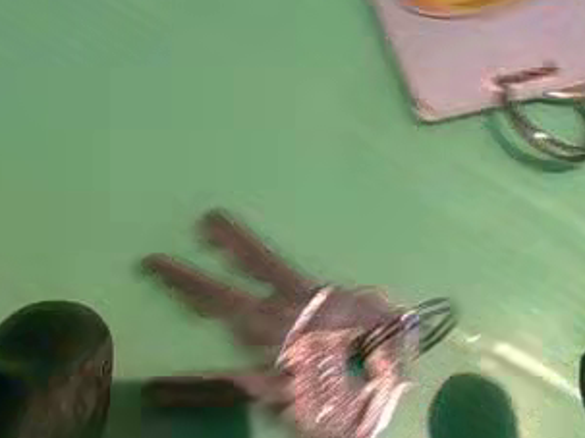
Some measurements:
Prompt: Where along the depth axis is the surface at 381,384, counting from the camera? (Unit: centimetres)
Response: 13.1 cm

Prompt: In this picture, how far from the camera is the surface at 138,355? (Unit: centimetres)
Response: 13.1 cm

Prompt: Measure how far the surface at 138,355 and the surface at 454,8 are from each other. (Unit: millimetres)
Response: 94 mm

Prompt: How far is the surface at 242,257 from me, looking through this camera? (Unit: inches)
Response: 5.5 in

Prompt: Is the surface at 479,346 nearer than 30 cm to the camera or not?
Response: yes

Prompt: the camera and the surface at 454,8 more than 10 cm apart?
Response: yes

